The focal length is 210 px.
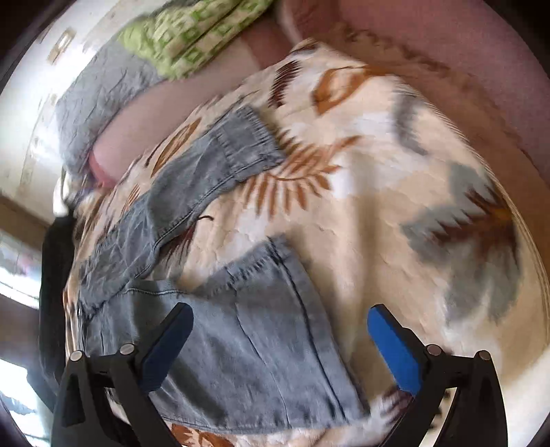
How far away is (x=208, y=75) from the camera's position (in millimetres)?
408

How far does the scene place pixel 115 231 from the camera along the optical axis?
0.397 metres

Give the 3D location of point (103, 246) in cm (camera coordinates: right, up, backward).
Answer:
(-44.3, -1.1, -40.1)

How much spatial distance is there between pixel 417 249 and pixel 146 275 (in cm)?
34.8

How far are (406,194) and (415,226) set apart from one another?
0.034 meters

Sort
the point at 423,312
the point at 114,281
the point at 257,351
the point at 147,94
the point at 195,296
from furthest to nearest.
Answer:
the point at 147,94
the point at 114,281
the point at 195,296
the point at 257,351
the point at 423,312

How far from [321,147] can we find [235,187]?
0.121m

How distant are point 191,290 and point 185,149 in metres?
0.319

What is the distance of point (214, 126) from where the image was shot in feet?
1.217

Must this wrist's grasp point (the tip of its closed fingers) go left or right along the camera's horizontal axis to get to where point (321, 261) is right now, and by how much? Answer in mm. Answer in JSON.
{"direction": "right", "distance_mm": 37}

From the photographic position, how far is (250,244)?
0.225 meters

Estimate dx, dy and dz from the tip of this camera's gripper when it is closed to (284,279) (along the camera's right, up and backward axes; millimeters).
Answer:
(4, 4, -53)

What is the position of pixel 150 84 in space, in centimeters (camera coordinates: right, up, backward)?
(-35.0, 43.1, -37.7)

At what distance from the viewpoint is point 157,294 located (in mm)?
244

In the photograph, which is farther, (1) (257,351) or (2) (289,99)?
(2) (289,99)

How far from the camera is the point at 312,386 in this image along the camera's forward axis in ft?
0.464

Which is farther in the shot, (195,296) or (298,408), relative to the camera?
(195,296)

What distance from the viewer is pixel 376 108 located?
220mm

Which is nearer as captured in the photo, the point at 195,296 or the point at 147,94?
the point at 195,296

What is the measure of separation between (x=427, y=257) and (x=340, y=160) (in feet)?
0.458

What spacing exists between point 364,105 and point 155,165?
0.473 m

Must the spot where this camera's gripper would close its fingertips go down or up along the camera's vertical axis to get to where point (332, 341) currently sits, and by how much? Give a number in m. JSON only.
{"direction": "down", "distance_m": 0.041}

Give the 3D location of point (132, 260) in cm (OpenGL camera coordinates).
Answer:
(-26.0, -3.3, -31.0)

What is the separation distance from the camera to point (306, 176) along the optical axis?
230 millimetres

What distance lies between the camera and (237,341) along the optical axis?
0.179 m

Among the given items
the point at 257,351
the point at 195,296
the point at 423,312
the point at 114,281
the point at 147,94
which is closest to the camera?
the point at 423,312

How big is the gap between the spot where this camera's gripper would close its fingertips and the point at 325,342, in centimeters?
5.8
